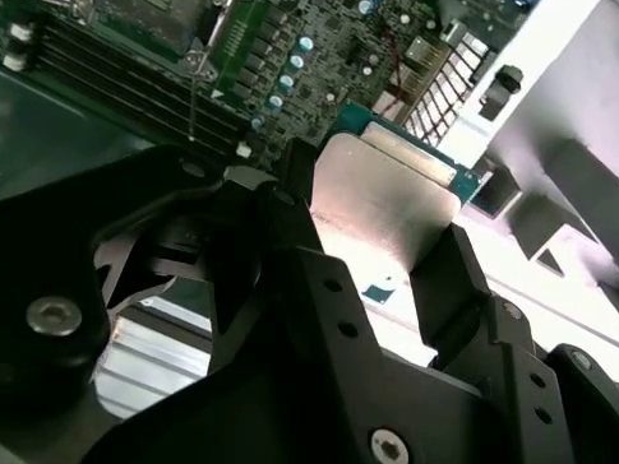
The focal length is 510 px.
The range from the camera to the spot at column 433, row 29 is 30 cm.
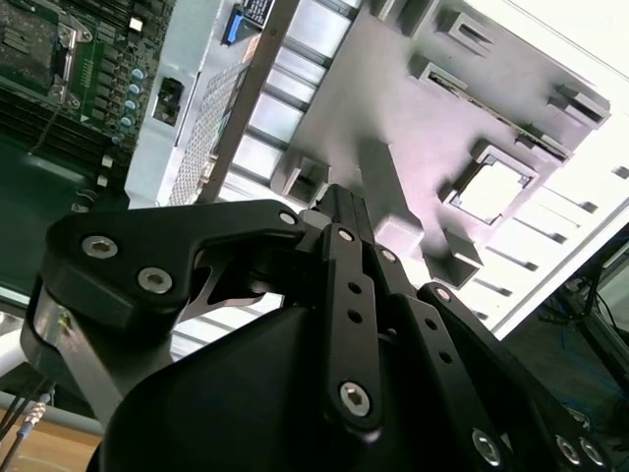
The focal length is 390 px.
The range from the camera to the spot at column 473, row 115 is 32 cm.
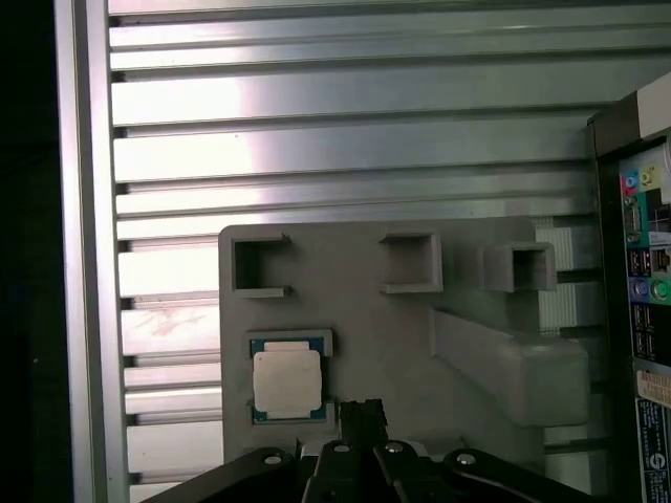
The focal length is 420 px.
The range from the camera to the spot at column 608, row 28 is 30 cm.
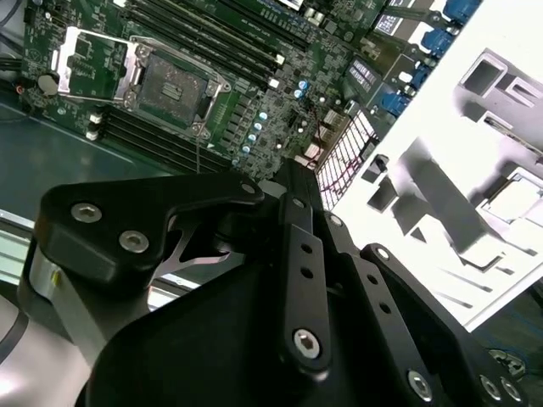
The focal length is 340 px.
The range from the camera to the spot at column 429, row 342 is 10 cm.
